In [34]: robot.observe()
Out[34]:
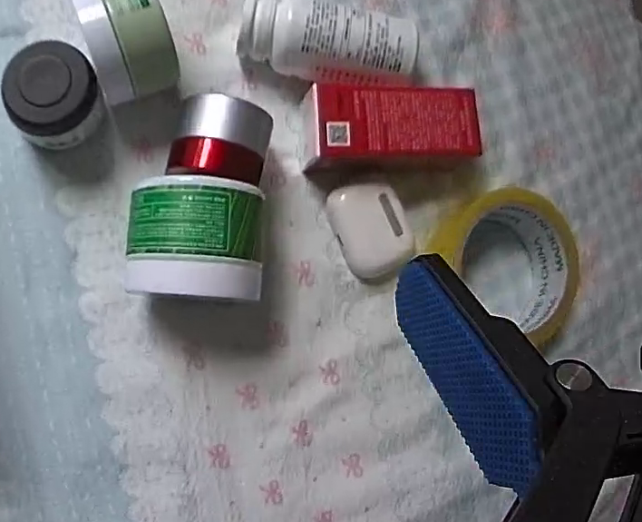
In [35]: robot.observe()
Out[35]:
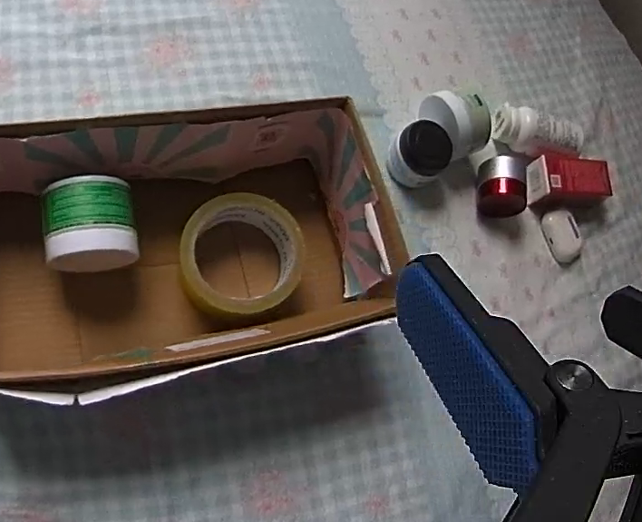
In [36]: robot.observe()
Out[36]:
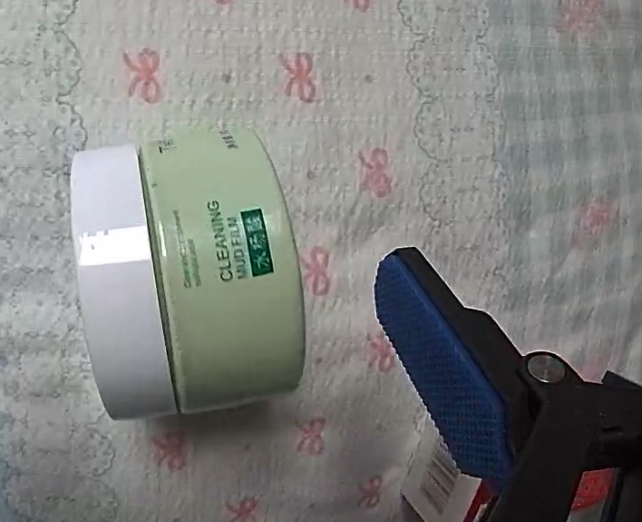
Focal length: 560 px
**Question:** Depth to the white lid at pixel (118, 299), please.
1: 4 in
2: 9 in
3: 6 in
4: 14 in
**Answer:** 1

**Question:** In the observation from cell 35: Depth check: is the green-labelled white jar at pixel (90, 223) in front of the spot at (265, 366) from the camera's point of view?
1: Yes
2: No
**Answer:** 1

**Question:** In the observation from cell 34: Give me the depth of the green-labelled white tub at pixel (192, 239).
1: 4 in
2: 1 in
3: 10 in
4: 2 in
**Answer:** 3

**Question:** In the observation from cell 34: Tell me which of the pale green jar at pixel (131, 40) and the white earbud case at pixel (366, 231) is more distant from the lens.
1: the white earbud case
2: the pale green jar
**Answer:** 1

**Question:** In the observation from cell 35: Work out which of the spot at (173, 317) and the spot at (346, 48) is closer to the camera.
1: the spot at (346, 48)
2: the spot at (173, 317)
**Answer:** 2

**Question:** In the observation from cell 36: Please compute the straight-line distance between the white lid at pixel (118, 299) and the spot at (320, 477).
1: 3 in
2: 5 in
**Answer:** 2

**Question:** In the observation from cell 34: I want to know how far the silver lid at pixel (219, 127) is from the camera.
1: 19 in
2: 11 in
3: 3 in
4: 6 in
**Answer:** 2

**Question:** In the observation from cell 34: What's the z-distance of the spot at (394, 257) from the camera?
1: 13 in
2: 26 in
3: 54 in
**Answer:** 1

